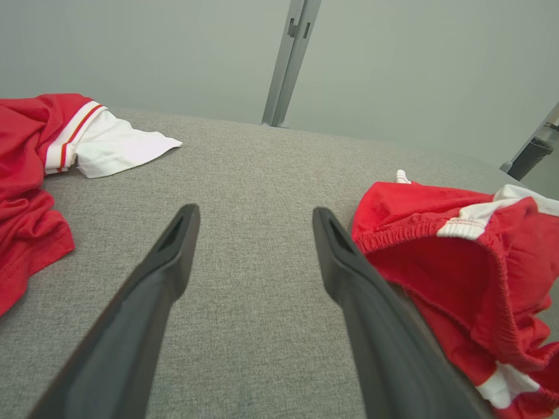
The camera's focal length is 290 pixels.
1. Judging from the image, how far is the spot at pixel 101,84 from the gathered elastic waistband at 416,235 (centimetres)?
roughly 70.2 centimetres
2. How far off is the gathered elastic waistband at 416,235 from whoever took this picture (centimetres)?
Roughly 20.7 centimetres.
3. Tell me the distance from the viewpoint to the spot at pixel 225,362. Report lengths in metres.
I'd estimate 0.168 metres.
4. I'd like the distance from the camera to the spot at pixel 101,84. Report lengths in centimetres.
The depth is 59.3 centimetres.
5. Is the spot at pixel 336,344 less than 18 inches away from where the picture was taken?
yes
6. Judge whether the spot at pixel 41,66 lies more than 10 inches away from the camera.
yes
